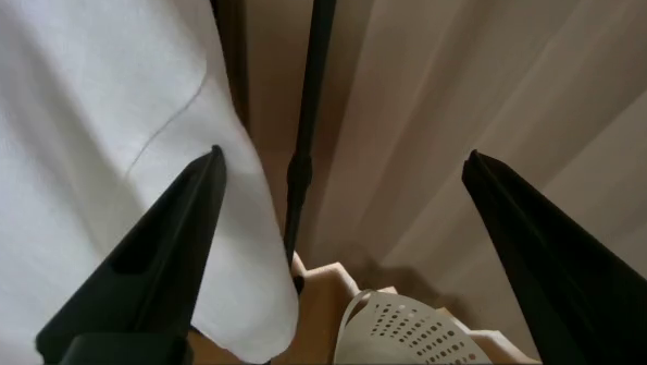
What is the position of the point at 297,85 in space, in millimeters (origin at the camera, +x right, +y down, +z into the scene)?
(-52, -192, 694)

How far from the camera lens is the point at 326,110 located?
72.7cm

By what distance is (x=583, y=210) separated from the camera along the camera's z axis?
0.651 metres

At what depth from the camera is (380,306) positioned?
920 mm

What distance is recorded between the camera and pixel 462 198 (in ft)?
2.494

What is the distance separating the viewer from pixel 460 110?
611mm

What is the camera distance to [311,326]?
1.190 metres

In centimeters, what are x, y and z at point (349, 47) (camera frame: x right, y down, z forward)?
(4.5, -23.4, 60.6)

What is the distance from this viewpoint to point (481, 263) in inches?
35.31

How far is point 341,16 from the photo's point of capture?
566 millimetres

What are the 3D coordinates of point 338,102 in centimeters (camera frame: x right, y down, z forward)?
(3.0, -16.0, 70.9)

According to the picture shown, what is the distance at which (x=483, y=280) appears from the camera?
95.3cm
